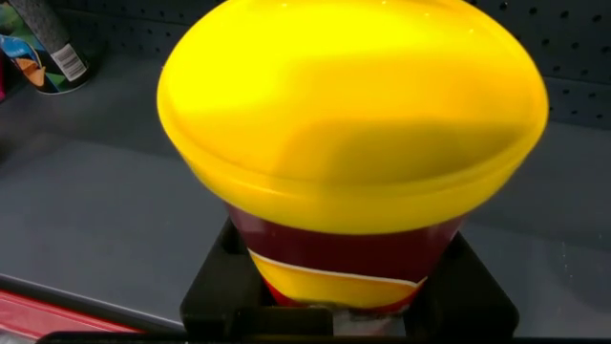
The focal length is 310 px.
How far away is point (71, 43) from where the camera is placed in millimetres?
342

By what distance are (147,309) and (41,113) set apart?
0.897 ft

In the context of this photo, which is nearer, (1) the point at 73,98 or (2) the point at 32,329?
(2) the point at 32,329

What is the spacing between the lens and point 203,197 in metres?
0.28

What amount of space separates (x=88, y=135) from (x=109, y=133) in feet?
0.07

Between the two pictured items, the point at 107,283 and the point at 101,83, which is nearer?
the point at 107,283

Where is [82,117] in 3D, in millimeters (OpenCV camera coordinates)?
(-250, -65, 345)

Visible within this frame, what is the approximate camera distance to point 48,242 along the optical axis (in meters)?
0.25

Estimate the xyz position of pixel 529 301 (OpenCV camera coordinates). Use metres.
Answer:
(0.164, 0.093, 0.233)

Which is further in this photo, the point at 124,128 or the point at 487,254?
the point at 124,128

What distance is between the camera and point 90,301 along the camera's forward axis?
0.23m

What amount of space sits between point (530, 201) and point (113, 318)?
36.0 centimetres

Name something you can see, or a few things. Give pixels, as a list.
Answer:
- held can (353, 105)

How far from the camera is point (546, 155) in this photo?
1.072 ft

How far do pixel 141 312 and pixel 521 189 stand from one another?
13.41 inches

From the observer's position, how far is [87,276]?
0.776ft

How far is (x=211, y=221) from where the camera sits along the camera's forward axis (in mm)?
270

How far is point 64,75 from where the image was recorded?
346mm
